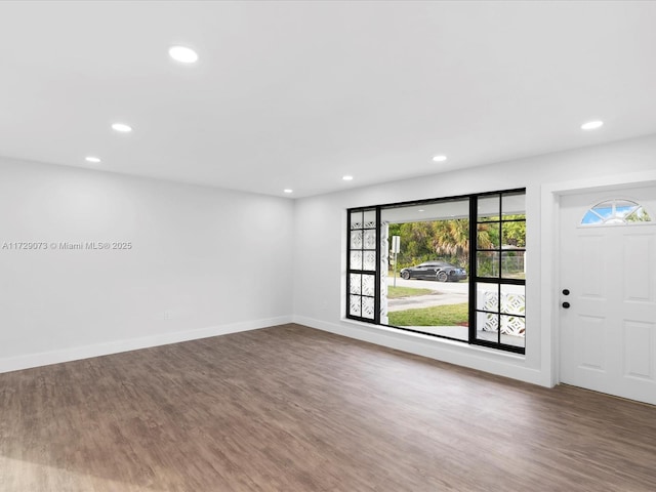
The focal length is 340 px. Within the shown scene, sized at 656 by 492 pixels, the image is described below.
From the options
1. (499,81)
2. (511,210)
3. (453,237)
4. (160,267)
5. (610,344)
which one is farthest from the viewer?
(453,237)

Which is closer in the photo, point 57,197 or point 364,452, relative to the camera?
point 364,452

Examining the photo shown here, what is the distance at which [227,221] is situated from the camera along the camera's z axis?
611 centimetres

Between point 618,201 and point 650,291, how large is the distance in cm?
94

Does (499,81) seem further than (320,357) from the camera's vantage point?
No

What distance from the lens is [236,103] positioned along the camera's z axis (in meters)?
2.58

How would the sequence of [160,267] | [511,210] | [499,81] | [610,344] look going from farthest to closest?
[160,267]
[511,210]
[610,344]
[499,81]

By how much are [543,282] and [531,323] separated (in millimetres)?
495

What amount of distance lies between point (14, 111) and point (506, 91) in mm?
3825

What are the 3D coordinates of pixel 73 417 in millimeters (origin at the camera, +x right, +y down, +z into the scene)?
(-2243, 1512, 2994)

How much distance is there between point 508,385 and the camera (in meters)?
3.75

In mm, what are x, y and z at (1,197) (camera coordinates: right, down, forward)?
(-3994, -596, 4160)

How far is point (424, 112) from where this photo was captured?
107 inches

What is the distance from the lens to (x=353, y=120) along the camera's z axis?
113 inches

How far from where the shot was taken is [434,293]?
1090 cm

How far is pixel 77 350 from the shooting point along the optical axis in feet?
15.1

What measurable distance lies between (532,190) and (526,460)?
9.14ft

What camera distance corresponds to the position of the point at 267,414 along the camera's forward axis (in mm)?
3076

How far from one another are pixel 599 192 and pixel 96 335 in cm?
650

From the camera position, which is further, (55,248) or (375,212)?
(375,212)

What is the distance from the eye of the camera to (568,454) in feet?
8.14

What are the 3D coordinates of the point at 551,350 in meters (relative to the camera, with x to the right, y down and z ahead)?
(2.45, 1.14, 3.71)

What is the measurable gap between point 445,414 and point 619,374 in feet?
6.37
